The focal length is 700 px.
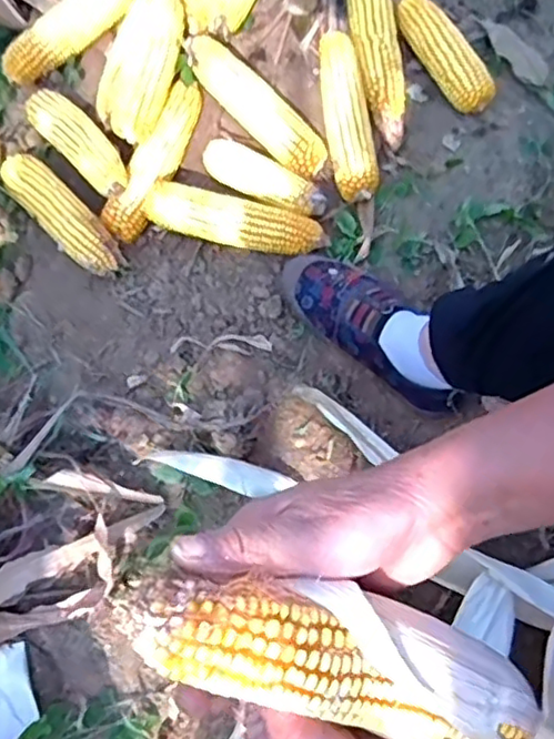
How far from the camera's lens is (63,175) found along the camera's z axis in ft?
2.92

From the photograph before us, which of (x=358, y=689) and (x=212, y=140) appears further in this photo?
(x=212, y=140)

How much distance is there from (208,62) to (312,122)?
15.3 cm

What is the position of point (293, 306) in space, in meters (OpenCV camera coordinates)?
(0.020, -0.071, 0.816)

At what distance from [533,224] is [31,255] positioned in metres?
0.60

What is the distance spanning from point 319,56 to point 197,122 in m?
0.17

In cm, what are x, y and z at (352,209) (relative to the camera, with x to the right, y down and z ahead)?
(9.1, -18.9, 84.7)

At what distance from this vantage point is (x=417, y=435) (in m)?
0.79

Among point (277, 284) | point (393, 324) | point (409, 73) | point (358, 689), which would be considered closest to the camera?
point (358, 689)

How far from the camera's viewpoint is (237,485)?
733 millimetres

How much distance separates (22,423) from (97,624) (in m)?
0.24

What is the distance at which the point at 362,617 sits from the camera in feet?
0.92

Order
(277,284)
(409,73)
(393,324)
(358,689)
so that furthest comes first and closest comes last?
(409,73) > (277,284) > (393,324) > (358,689)

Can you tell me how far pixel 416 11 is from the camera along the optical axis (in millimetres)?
883

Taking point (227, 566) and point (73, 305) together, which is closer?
point (227, 566)

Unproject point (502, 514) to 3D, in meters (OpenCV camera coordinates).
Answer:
(0.100, 0.065, 0.302)

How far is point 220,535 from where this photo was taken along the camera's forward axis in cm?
28.8

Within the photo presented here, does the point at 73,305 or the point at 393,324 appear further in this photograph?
the point at 73,305

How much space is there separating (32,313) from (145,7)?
40.8 centimetres

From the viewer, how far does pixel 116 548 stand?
0.74 m

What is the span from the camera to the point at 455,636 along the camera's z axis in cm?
31.3

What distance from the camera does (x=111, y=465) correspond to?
0.78 metres

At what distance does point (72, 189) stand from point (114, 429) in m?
0.31
